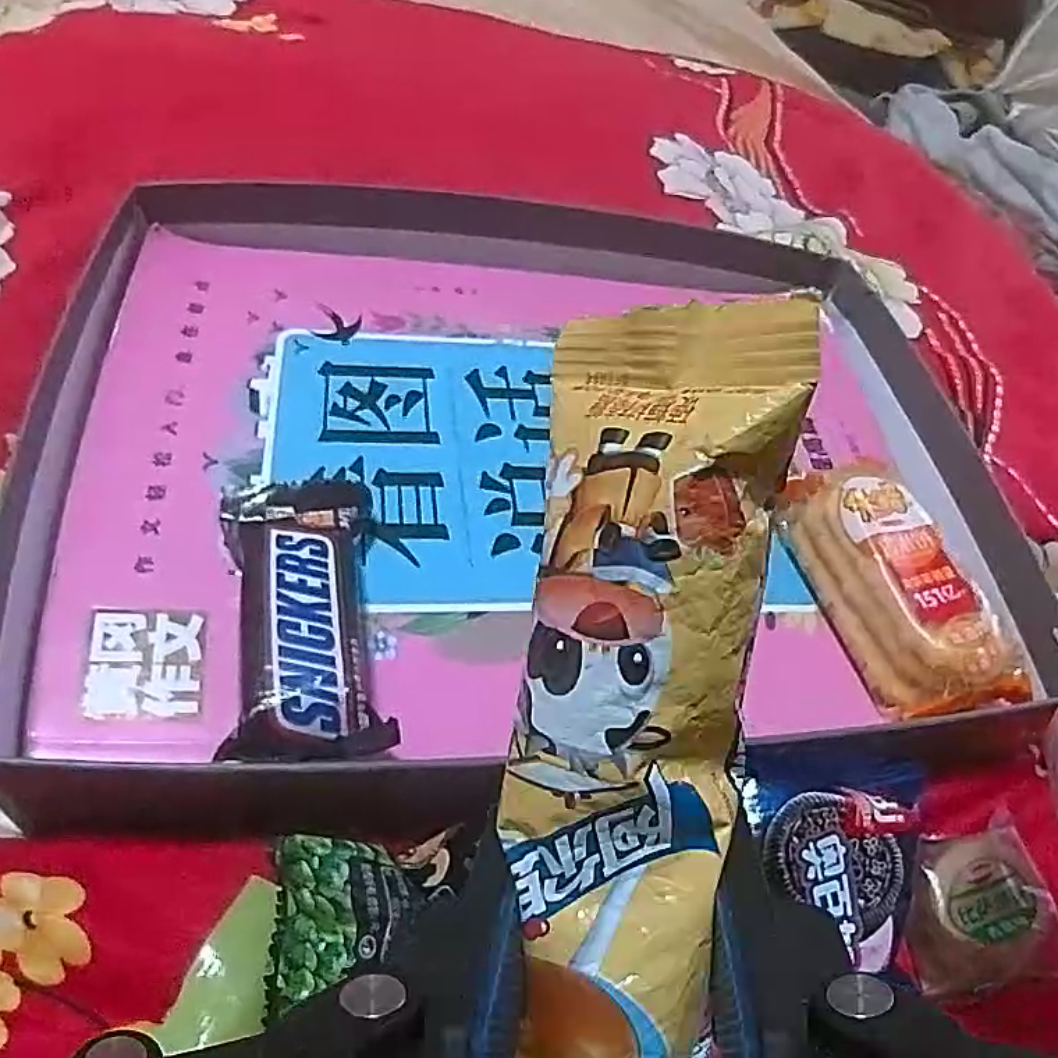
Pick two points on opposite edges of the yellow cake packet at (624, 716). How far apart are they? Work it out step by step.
True size ≈ 2.5 cm
Edges: (520, 703), (735, 730)
Apparent size = √((735 - 520)² + (730 - 703)²) = 217 px
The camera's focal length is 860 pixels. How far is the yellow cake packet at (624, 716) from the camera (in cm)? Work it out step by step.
Depth = focal length × true size / apparent size = 860 × 2.5 / 217 = 9.9 cm
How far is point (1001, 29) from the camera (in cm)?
142.1
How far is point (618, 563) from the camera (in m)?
0.095
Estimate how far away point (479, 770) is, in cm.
16.9
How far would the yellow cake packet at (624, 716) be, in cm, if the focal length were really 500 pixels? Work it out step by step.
Depth = focal length × true size / apparent size = 500 × 2.5 / 217 = 5.8 cm
